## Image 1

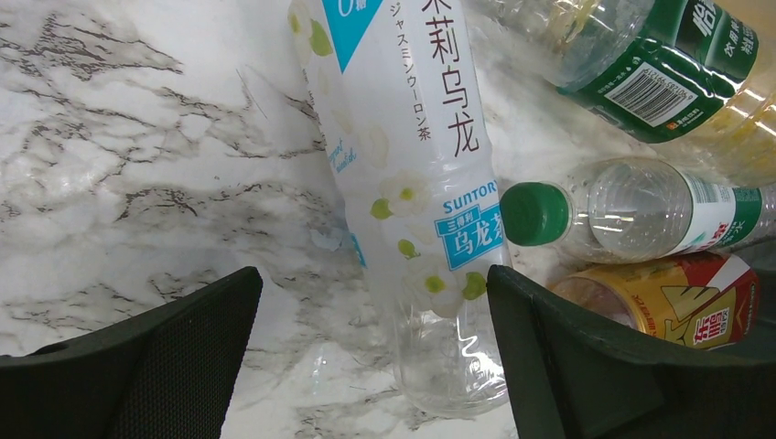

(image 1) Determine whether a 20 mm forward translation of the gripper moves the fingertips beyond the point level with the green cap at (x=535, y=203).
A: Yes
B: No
B
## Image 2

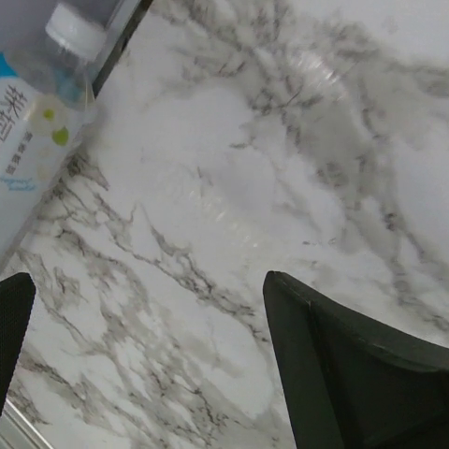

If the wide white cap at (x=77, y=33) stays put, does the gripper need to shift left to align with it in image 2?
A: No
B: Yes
B
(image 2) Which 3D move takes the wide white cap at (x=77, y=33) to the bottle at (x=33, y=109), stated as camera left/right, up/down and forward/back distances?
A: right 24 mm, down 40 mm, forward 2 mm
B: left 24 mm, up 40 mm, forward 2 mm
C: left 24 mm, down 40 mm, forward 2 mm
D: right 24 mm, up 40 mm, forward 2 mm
C
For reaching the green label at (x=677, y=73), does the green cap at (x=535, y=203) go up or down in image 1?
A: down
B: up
B
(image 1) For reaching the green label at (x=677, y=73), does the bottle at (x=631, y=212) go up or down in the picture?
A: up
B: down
A
